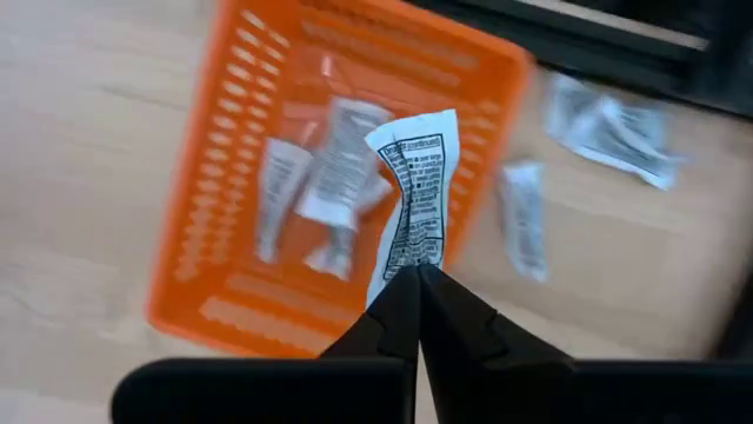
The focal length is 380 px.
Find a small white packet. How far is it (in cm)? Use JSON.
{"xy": [521, 174], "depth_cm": 18.5}
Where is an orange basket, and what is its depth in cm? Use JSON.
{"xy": [301, 52], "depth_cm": 18.0}
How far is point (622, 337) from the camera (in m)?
0.21
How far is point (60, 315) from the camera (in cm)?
21.8
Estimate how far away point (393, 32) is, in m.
0.15
